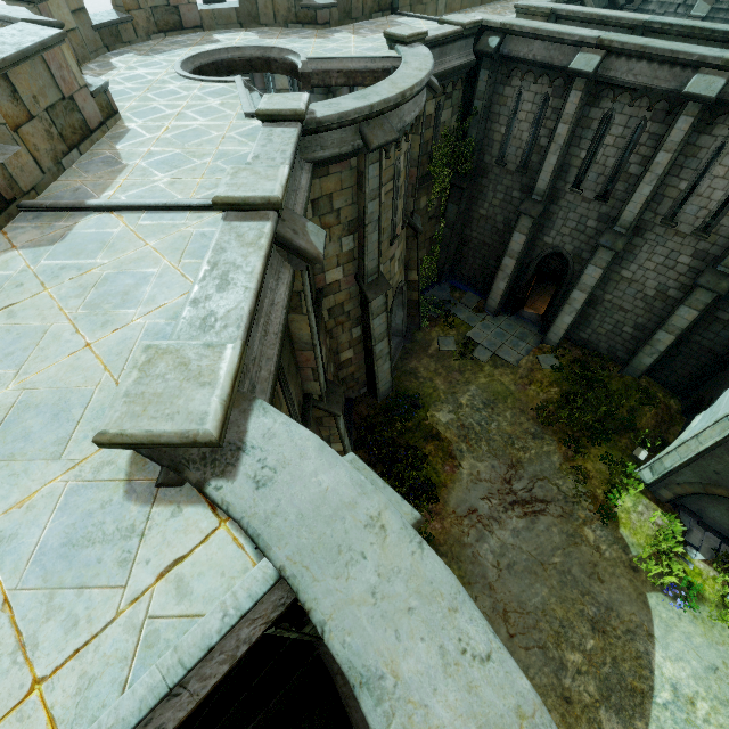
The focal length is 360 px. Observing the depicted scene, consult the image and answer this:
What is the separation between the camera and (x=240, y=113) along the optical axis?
7664 millimetres

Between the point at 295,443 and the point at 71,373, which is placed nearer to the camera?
the point at 295,443

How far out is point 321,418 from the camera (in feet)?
30.9

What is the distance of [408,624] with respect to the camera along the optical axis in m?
2.15

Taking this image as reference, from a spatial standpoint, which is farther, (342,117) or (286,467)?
(342,117)

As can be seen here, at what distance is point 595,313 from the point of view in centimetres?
1545

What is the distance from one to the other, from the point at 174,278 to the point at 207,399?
2.25 meters

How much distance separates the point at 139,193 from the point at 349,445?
28.2ft

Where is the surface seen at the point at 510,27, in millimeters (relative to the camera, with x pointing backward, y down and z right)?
(-11898, -10987, 4778)

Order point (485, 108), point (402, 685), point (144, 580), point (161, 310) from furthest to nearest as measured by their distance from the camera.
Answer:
1. point (485, 108)
2. point (161, 310)
3. point (144, 580)
4. point (402, 685)

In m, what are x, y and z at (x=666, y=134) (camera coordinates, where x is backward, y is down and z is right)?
(-10.62, -6.69, 8.82)

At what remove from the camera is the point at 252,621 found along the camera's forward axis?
7.61ft

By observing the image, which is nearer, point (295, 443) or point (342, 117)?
point (295, 443)

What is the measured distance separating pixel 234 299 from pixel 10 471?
2310 mm

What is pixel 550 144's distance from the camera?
42.2 ft

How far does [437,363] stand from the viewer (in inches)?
660

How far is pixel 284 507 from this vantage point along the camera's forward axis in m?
2.57

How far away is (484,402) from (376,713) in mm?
14280

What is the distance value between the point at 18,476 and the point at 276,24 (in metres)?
16.0

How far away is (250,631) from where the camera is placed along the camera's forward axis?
90.7 inches

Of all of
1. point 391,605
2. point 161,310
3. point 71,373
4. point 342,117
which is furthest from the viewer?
point 342,117

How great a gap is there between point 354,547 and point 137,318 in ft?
10.8

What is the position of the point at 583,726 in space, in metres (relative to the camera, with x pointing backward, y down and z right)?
(-9.24, 9.17, 5.56)
